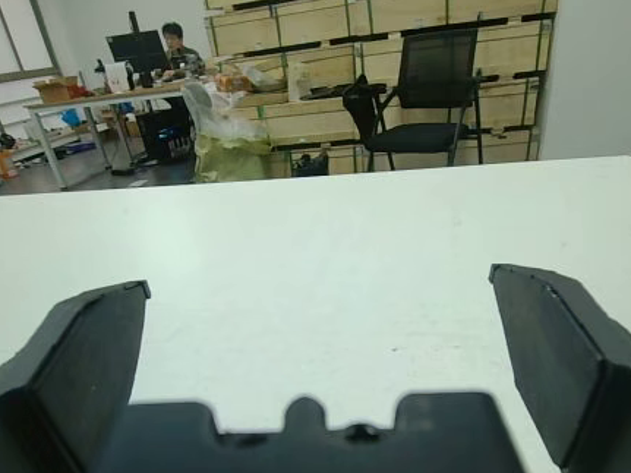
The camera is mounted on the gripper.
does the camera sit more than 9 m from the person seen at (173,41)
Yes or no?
no
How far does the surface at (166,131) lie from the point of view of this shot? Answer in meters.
I'd estimate 3.969 m.
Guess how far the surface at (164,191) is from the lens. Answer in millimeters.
679 mm from the camera.
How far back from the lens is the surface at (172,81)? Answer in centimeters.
It's about 371.7 cm away.
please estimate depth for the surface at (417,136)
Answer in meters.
Around 2.332 m.
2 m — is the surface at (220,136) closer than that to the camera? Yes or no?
no
